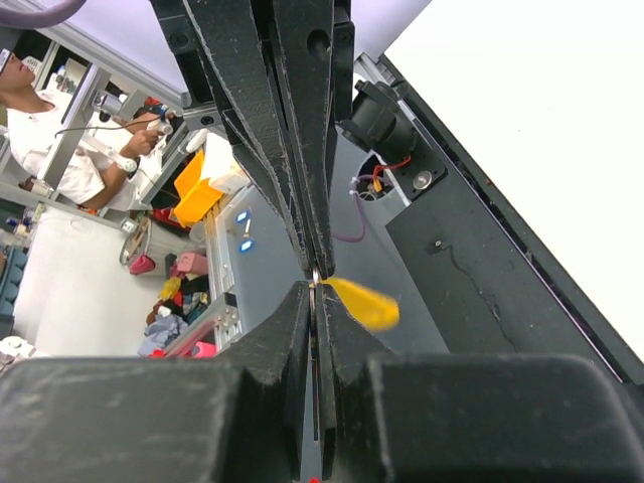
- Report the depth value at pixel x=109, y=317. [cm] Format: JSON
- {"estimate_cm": 241.3}
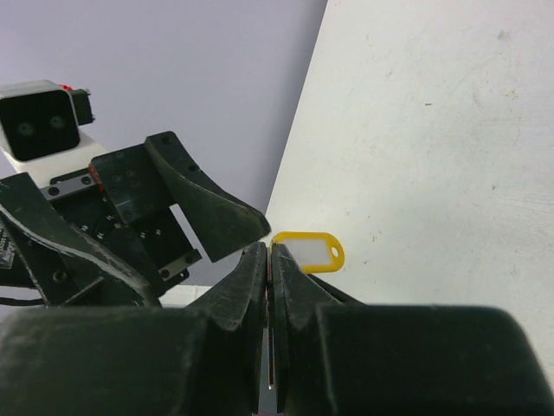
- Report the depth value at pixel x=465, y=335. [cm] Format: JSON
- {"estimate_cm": 3.2}
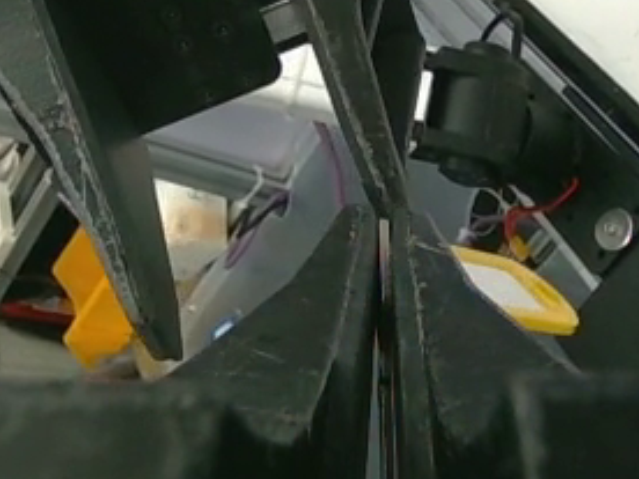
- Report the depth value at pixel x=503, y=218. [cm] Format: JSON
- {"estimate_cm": 68.6}
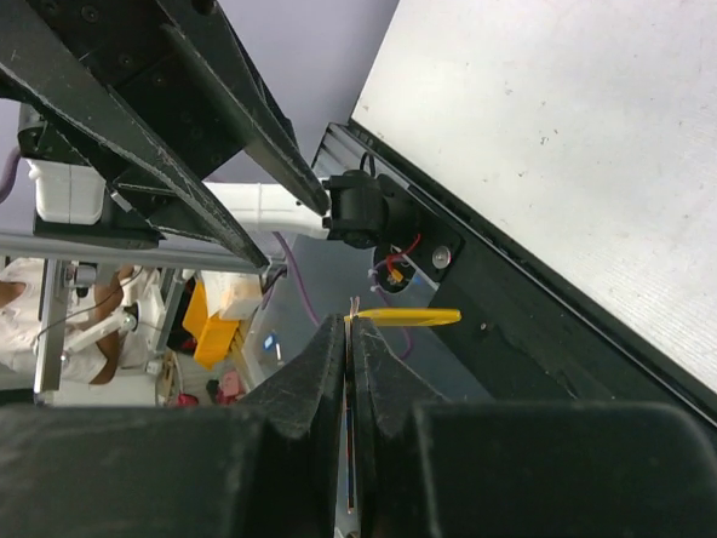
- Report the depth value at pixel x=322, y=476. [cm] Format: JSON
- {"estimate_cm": 5.1}
